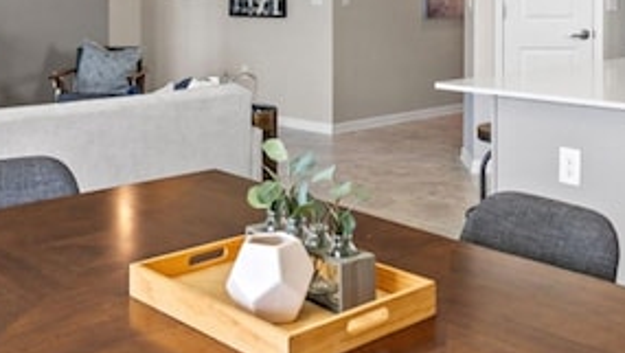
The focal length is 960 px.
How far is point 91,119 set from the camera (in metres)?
3.70

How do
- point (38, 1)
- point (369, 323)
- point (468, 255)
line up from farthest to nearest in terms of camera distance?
point (38, 1), point (468, 255), point (369, 323)

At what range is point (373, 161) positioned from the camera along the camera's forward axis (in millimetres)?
7006

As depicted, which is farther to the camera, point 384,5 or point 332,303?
point 384,5

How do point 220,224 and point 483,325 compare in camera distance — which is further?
point 220,224

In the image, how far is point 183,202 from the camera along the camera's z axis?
2167mm

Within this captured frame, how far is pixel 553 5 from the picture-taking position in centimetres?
638

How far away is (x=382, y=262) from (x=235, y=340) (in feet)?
1.43

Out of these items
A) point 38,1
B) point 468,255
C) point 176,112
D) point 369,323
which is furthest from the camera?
point 38,1

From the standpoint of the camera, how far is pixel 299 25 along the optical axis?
8.45 meters

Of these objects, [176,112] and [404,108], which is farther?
[404,108]

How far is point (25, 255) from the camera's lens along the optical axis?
1741mm

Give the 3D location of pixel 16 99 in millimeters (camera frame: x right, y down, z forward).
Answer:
(-2404, -623, 7706)

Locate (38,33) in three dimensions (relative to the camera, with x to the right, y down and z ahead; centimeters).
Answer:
(-224, -116, 775)

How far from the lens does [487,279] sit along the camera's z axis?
5.20 ft

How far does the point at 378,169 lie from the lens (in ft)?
21.9

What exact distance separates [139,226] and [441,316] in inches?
30.1

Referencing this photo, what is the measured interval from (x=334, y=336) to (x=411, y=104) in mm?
7818

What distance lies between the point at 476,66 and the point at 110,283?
17.7 feet

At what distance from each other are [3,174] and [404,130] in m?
6.40

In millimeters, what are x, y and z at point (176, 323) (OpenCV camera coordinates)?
(-198, 214, 1389)

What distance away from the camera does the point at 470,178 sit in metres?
6.37

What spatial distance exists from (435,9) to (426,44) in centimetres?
35
